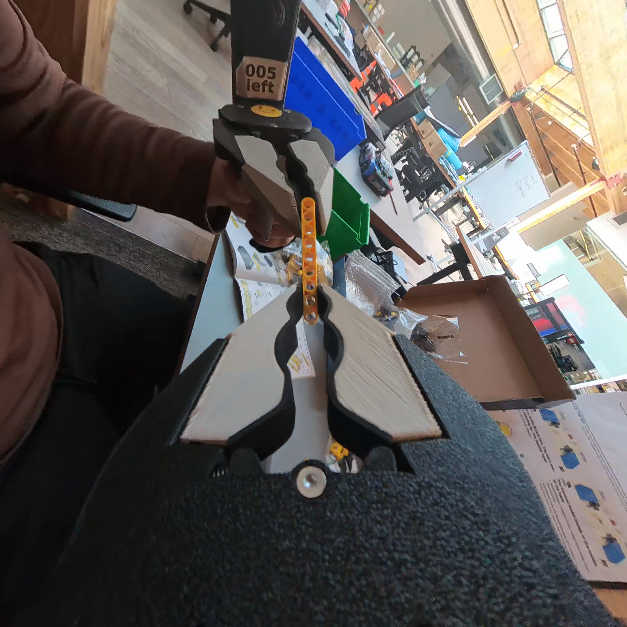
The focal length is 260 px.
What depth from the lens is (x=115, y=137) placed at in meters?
0.272

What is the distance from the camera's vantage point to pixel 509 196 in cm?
301.1

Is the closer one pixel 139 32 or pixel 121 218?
pixel 121 218

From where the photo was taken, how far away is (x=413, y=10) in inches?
192.48

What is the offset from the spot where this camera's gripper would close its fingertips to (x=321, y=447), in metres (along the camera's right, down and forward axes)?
(0.013, 0.225, 0.260)

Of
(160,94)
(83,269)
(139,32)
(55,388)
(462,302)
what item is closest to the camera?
(55,388)

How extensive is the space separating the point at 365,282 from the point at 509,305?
33.8 cm

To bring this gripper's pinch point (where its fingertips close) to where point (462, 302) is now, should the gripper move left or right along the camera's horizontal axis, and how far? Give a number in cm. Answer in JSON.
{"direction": "right", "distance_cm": 39.0}

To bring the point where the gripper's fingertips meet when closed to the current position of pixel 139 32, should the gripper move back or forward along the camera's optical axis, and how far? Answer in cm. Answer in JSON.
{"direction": "forward", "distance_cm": 155.9}

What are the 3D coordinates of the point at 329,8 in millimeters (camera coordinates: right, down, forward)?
(167, -3147, 2719)

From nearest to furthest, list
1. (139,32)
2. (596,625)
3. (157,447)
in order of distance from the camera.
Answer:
(596,625) < (157,447) < (139,32)

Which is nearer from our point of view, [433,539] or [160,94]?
[433,539]

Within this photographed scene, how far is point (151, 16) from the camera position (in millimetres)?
1899

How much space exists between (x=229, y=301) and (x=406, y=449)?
0.389 m

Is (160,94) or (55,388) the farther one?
(160,94)

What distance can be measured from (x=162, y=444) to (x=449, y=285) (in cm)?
73.9

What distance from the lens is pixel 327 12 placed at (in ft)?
8.594

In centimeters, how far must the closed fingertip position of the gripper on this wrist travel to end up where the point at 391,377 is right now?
8.4

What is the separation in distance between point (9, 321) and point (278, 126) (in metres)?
0.281

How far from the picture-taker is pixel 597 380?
193.50 inches

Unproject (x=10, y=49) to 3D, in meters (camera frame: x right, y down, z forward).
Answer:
(-0.247, -0.215, 0.214)

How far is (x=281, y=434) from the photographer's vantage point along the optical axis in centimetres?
7.2

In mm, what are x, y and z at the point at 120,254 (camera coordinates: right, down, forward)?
(-738, -227, 1008)

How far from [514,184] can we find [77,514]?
392.7cm

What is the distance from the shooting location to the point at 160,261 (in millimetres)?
1108

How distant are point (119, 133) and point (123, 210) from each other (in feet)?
0.492

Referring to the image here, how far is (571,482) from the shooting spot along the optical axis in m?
0.482
